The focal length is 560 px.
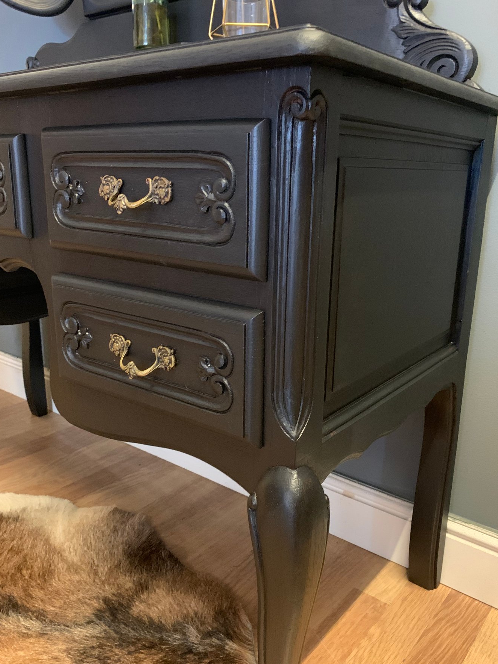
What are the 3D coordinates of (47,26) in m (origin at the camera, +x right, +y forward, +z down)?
(-0.53, 1.52, -0.81)

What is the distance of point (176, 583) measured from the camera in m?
1.08

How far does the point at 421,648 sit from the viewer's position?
37.8 inches

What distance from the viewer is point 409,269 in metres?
0.76

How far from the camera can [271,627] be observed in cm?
64

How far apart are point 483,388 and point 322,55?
73 centimetres

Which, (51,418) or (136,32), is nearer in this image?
(136,32)

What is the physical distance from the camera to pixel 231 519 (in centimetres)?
133

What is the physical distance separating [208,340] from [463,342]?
1.78 feet

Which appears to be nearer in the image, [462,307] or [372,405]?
[372,405]

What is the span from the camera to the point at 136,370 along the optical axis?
689 millimetres

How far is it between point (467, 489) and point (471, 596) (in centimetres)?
21

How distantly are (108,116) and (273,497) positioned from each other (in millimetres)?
479

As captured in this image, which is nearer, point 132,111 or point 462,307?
point 132,111

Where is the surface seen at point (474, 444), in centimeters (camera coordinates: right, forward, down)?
(43, 105, 21)

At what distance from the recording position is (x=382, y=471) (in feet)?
3.86

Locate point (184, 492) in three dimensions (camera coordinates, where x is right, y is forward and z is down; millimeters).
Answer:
(-168, 1454, 417)

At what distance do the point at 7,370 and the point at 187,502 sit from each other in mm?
1005

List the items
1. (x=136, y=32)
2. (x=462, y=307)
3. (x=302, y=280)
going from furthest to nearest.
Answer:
(x=136, y=32), (x=462, y=307), (x=302, y=280)

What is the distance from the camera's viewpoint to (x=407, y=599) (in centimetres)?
107

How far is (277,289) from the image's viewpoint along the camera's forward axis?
0.56 meters

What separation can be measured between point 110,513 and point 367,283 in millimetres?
919

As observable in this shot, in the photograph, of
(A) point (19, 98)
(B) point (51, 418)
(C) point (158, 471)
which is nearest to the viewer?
(A) point (19, 98)
